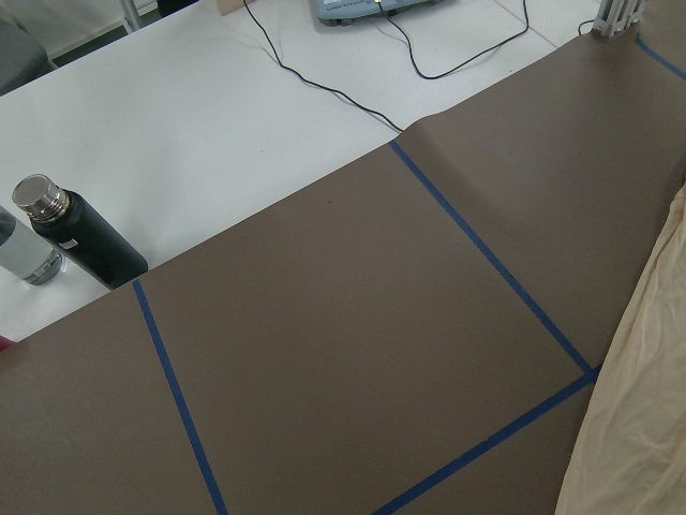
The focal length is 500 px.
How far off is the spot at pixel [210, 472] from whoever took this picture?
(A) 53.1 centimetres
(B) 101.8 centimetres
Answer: A
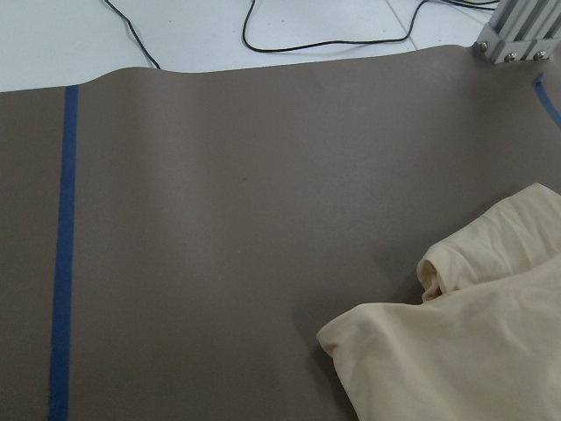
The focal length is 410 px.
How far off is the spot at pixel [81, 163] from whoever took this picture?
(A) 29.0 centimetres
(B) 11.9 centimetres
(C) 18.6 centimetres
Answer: A
